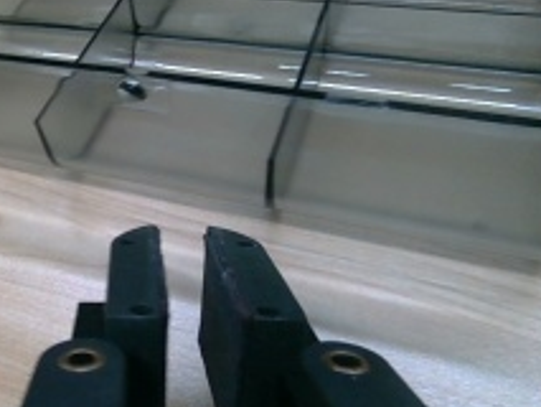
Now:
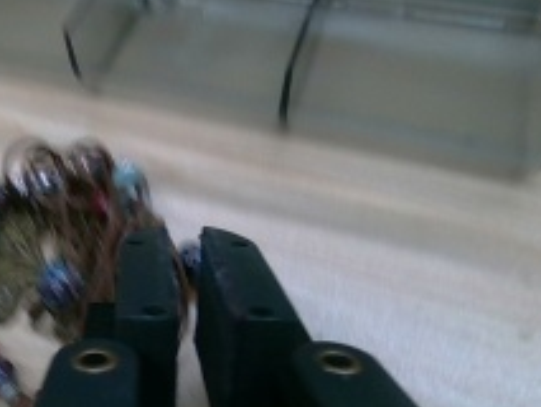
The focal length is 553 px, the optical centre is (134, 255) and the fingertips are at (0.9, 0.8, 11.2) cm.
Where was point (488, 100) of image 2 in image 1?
[499, 185]
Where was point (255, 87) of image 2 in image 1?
[241, 167]
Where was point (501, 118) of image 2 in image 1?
[514, 204]
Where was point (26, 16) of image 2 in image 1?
[4, 103]
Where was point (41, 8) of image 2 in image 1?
[21, 95]
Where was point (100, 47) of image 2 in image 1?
[81, 130]
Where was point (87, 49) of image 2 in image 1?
[63, 134]
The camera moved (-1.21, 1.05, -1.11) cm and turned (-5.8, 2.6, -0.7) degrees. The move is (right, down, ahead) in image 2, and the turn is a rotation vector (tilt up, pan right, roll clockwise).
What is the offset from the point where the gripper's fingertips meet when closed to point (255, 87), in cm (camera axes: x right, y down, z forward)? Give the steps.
Match in image 1: (241, 167)
Lens distortion: small
Without the rotation = (241, 167) rotated by (5.8, -2.6, 0.7) degrees = (219, 111)
Disparity in x = 219 - 255 = -36 px
Pixels from centre = 219 - 134 = 85 px
Depth = (focal length * move right - pixels from centre * move ahead) / disparity = (553 * (-1.21) - 85 * (-1.11)) / (-36) = (-669.13 - (-94.35)) / (-36) = -574.78 / (-36) = 16.0 cm
Right of the camera = (x - centre x) * depth / focal length = (255 - 134) * 16.0 / 553 = 3.5 cm
Down from the camera = (y - centre y) * depth / focal length = (87 - 255) * 16.0 / 553 = -4.9 cm
Offset = (right, down, depth) - fingertips = (3.5, -4.9, 16.0) - (0.9, 0.8, 11.2) = (2.6, -5.7, 4.8) cm
Between the fingers? no
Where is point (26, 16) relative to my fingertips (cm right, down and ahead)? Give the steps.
Match in image 1: (4, 103)
Lens distortion: small
Without the rotation = (4, 103) rotated by (5.8, -2.6, 0.7) degrees = (-25, 37)
Disparity in x = -25 - 26 = -51 px
Pixels from centre = -25 - 134 = -159 px
Depth = (focal length * move right - pixels from centre * move ahead) / disparity = (553 * (-1.21) - (-159) * (-1.11)) / (-51) = (-669.13 - 176.49) / (-51) = -845.62 / (-51) = 16.6 cm
Right of the camera = (x - centre x) * depth / focal length = (26 - 134) * 16.6 / 553 = -3.2 cm
Down from the camera = (y - centre y) * depth / focal length = (16 - 255) * 16.6 / 553 = -7.2 cm
Offset = (right, down, depth) - fingertips = (-3.2, -7.2, 16.6) - (0.9, 0.8, 11.2) = (-4.1, -8.0, 5.4) cm
Between the fingers? no
